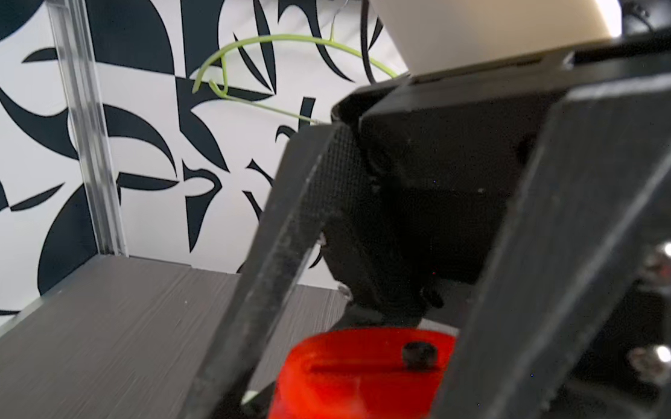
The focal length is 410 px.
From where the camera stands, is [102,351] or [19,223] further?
[19,223]

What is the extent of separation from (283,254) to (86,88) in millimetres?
762

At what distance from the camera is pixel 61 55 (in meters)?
0.693

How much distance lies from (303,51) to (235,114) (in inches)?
6.01

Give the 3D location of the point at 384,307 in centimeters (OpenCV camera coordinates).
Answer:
(1.5, 2.7, 11.6)

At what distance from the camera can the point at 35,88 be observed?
657mm

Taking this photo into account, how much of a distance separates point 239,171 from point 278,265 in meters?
0.689

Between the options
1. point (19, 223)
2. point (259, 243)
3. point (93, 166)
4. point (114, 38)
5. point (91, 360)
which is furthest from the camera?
point (93, 166)

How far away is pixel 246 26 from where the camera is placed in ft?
2.201

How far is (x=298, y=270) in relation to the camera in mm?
92

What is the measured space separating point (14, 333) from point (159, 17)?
475mm

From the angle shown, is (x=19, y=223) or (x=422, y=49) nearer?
(x=422, y=49)

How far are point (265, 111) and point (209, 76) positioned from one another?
0.327 ft

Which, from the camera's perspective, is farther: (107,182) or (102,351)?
(107,182)

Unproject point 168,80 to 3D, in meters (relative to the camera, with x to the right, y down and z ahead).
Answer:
(-0.267, -0.193, 0.717)

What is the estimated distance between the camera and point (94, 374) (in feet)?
1.717

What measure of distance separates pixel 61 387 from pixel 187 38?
1.631 feet

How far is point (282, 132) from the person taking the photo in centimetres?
72.1

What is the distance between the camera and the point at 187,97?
722mm

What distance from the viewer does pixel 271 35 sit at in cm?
65.6

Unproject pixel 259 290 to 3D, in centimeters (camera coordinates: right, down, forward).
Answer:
(-1.6, 1.7, 8.7)

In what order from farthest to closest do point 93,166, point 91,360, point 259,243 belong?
1. point 93,166
2. point 91,360
3. point 259,243

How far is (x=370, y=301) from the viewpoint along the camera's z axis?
0.118m
